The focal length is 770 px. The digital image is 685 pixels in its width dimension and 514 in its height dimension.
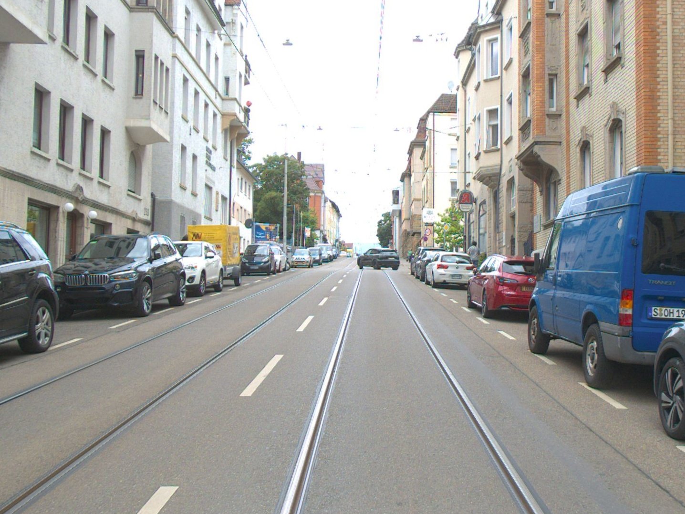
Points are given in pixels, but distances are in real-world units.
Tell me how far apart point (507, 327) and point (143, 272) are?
7.68 m

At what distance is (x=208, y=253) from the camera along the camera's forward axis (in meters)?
23.7

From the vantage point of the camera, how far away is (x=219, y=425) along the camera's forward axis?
6650 mm

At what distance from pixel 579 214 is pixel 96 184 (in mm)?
19006

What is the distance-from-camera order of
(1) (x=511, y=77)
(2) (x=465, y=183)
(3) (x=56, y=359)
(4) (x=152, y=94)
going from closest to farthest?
(3) (x=56, y=359)
(4) (x=152, y=94)
(1) (x=511, y=77)
(2) (x=465, y=183)

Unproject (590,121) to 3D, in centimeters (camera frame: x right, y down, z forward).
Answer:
(697, -362, 2126)

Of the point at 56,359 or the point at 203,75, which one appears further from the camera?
the point at 203,75

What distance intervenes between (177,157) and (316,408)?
29996 millimetres

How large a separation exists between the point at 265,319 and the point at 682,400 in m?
10.5

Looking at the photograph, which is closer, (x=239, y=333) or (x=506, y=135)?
(x=239, y=333)

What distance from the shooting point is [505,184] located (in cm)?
3456

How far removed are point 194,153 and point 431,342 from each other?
28446mm

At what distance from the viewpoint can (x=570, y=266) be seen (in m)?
9.93

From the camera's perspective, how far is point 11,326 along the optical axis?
1039 cm

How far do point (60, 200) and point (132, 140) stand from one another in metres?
7.13

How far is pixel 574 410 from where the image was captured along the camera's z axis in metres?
7.37

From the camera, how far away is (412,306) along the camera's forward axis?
20042 millimetres

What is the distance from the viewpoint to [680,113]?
1630 centimetres

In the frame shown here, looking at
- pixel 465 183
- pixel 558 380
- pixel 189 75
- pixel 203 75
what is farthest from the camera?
pixel 465 183

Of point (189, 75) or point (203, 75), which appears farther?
point (203, 75)

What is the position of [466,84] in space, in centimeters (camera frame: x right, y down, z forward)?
(783, -1041, 4817)

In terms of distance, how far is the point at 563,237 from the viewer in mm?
10520

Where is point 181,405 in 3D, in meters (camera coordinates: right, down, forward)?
(-1.53, 1.35, 7.49)
